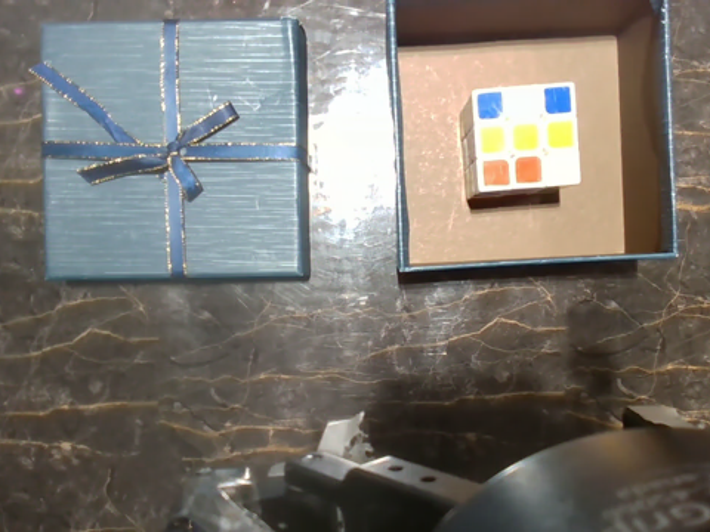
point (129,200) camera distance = 40 cm
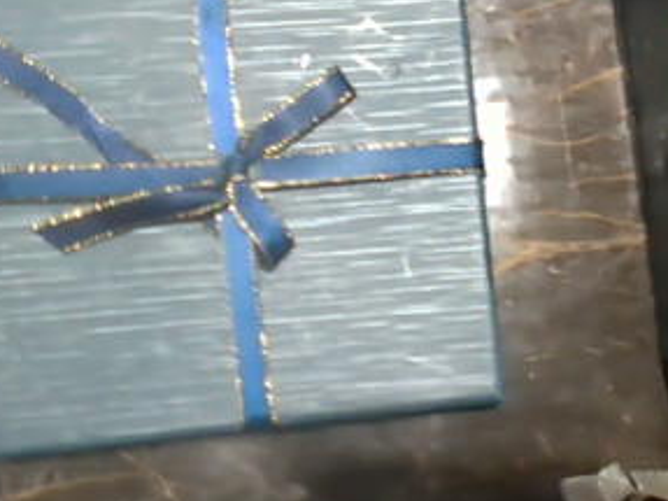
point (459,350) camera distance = 31 cm
